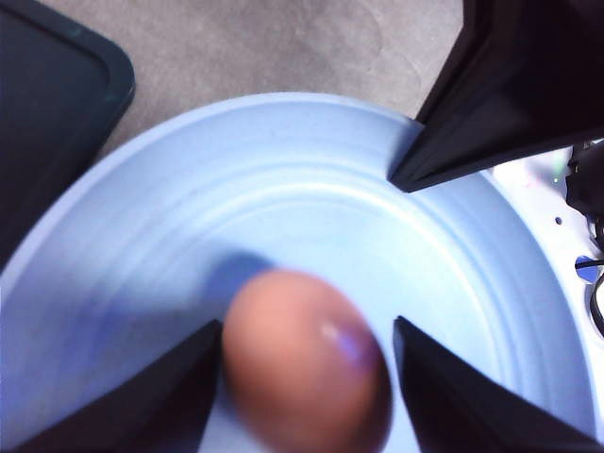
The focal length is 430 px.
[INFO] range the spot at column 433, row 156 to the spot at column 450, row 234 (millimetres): 45
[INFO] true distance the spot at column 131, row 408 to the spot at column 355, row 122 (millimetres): 105
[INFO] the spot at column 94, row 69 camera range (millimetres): 228
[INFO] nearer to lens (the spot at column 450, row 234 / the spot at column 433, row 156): spot at column 433, row 156
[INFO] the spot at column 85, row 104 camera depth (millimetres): 222
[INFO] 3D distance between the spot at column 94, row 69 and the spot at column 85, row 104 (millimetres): 21
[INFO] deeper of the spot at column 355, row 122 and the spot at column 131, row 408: spot at column 355, row 122
